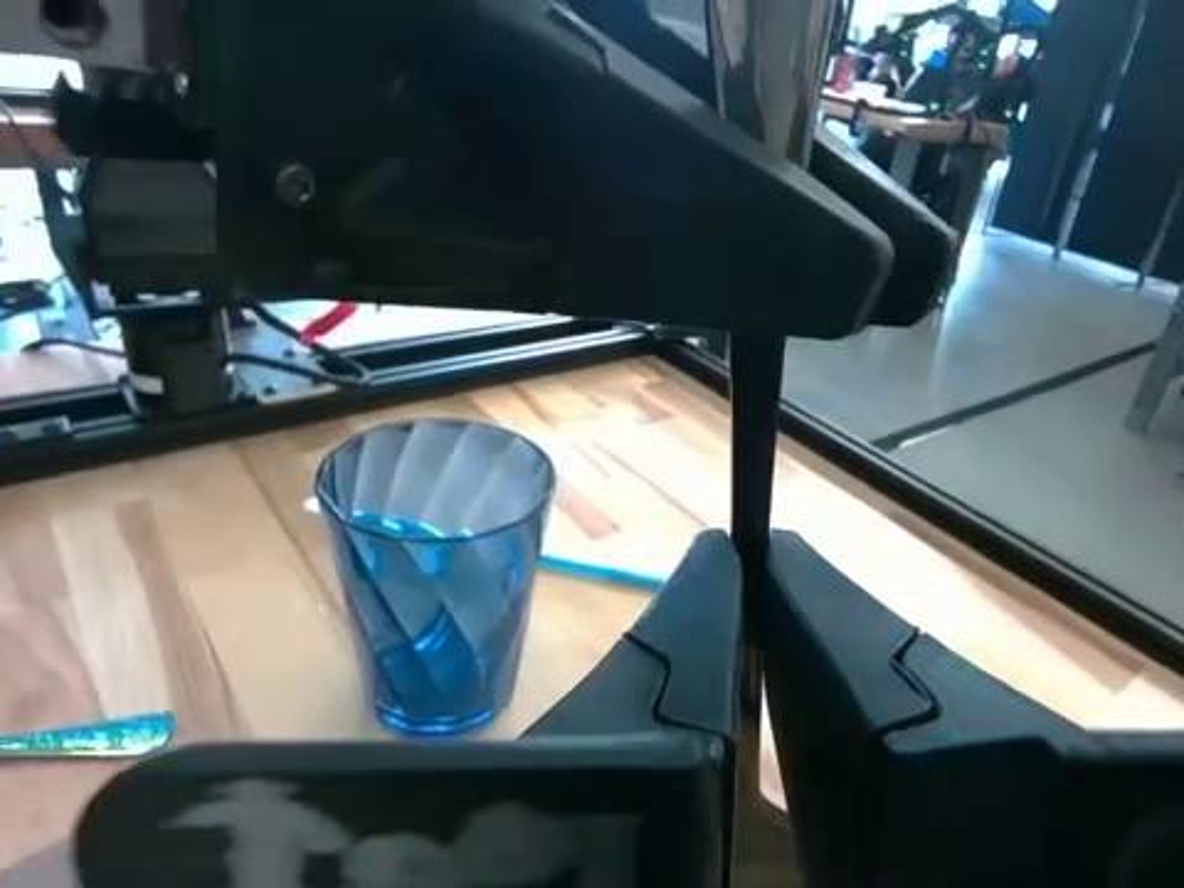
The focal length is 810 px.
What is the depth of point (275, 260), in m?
0.10
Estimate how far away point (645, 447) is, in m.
0.57
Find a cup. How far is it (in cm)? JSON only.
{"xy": [435, 484], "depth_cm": 34.7}
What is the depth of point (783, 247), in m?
0.08
